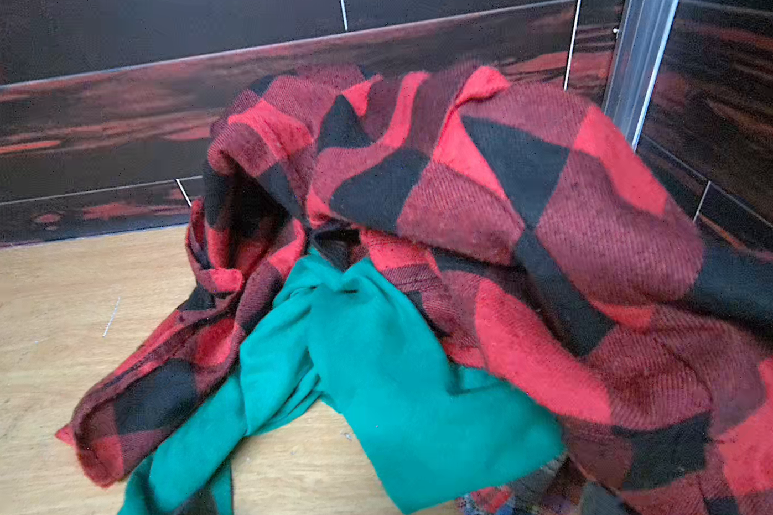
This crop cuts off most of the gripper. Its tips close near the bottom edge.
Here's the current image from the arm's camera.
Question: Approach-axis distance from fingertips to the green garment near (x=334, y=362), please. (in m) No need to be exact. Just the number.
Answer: 0.08

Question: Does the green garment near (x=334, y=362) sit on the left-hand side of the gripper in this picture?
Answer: yes

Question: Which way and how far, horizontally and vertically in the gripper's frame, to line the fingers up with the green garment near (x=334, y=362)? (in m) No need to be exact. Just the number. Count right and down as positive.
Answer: (-0.02, 0.02)

